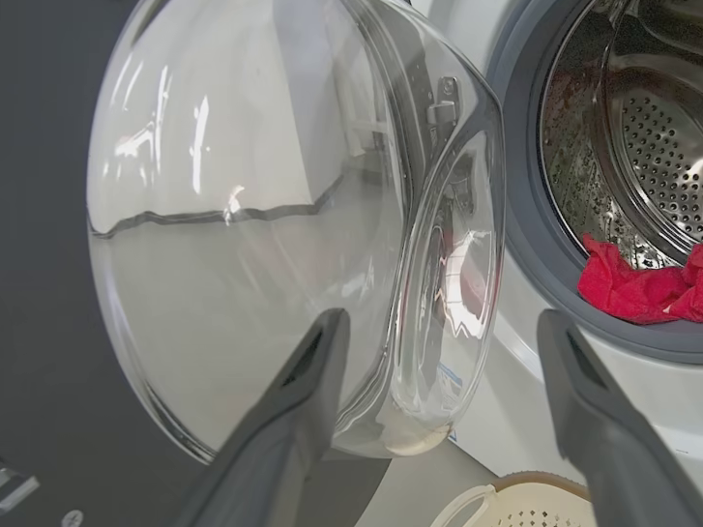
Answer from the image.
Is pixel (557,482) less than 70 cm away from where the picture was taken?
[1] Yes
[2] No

1

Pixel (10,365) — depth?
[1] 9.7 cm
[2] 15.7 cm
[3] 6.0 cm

2

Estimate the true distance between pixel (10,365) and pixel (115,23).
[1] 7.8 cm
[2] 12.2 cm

2

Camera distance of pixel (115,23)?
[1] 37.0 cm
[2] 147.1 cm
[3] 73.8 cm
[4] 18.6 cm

4

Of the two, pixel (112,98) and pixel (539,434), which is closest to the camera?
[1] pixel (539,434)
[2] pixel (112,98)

2

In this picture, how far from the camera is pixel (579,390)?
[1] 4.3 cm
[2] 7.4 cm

2

